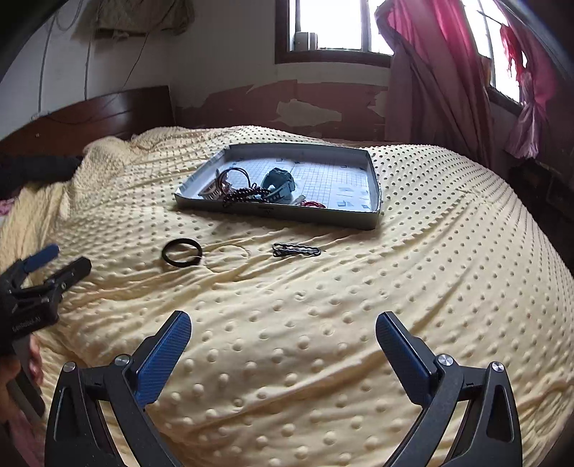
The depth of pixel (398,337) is 8cm.
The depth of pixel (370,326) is 17cm.
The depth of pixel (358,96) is 89cm.
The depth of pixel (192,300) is 21cm.
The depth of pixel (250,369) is 15cm.
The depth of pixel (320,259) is 25cm.
